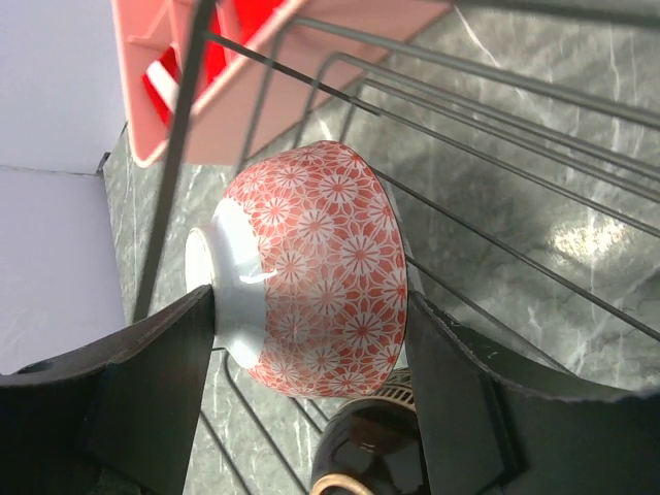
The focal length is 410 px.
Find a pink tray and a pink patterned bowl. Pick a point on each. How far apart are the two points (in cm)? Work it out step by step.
Pink tray: at (155, 25), depth ≈ 31.2 cm
Pink patterned bowl: at (299, 252), depth ≈ 12.5 cm
Difference in the image plane ≈ 21.7 cm
Depth difference = 31.2 − 12.5 = 18.7 cm
Total distance = √(difference in the image plane² + depth difference²) = √(21.7² + 18.7²) = 28.6 cm
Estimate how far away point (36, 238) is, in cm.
60.3
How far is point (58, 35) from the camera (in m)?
0.433
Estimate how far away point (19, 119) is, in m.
0.532
